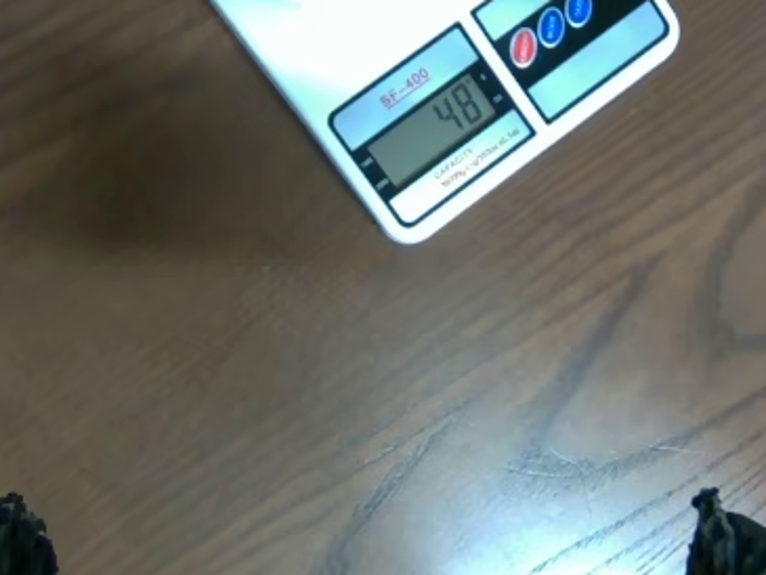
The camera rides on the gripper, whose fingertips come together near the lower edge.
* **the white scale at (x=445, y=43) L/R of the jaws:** right
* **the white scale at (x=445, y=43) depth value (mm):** 272
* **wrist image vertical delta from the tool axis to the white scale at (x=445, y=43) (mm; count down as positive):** -48
